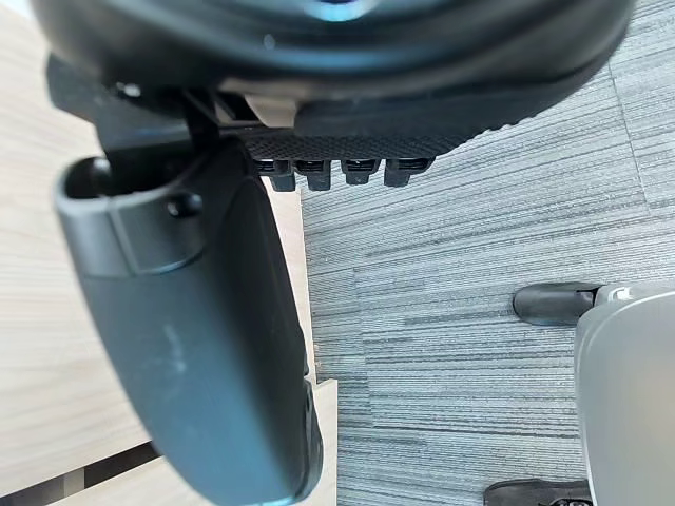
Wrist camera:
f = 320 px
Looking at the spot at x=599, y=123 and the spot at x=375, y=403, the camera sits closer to the spot at x=599, y=123.
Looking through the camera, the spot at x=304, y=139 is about seven centimetres away.
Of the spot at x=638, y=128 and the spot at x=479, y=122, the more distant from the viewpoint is the spot at x=638, y=128.
